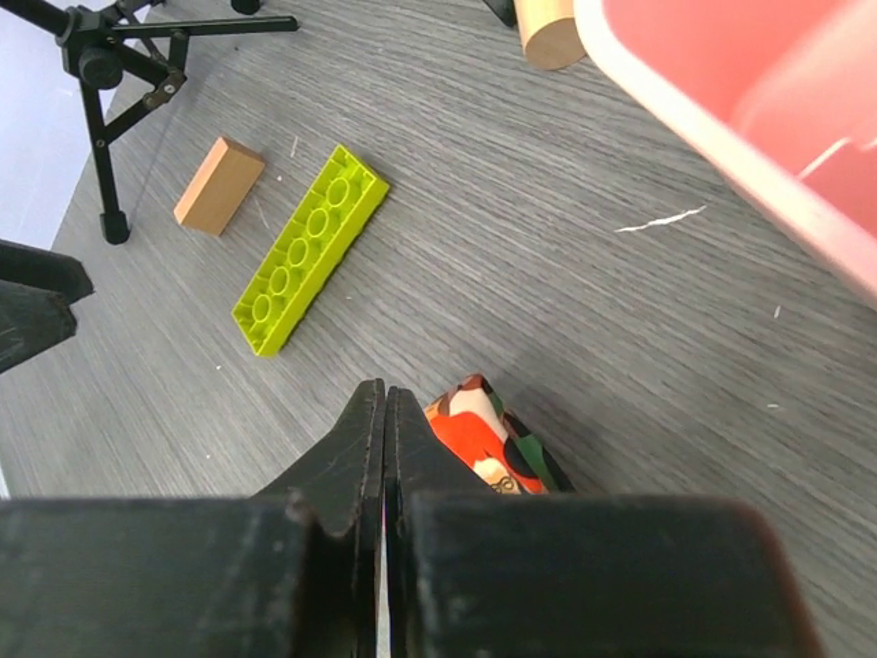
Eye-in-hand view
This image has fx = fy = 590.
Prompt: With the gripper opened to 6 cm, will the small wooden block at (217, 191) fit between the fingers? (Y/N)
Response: Y

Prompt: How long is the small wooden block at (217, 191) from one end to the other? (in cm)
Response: Approximately 5.2 cm.

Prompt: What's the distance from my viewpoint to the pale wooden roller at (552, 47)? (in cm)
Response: The depth is 19.8 cm.

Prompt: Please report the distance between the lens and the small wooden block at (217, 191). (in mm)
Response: Roughly 306 mm from the viewpoint.

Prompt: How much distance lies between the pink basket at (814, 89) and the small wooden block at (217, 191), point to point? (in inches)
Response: 10.0 in

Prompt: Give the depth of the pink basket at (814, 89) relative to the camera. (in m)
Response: Roughly 0.156 m from the viewpoint.

